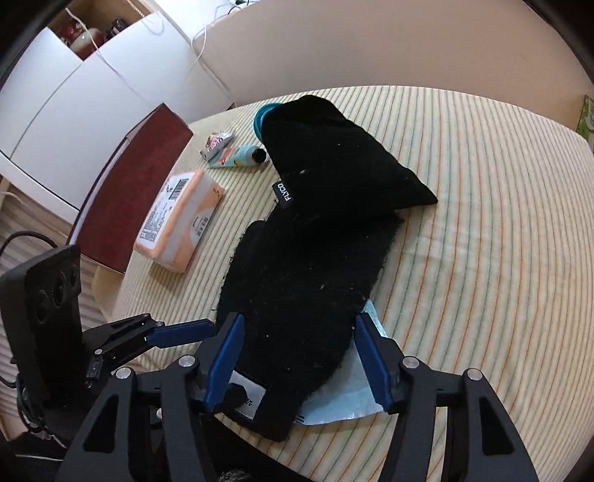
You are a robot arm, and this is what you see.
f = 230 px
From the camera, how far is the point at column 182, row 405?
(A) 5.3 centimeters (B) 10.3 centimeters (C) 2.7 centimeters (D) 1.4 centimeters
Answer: A
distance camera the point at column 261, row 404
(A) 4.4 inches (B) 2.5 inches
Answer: A
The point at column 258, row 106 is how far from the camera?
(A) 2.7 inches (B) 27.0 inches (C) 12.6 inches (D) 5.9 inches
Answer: C
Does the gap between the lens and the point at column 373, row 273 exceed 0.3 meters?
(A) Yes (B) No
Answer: B
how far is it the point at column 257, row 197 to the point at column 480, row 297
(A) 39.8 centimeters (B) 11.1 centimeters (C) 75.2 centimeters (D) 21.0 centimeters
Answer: D
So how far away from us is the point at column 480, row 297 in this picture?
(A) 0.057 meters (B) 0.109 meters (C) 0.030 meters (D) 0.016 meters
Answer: B
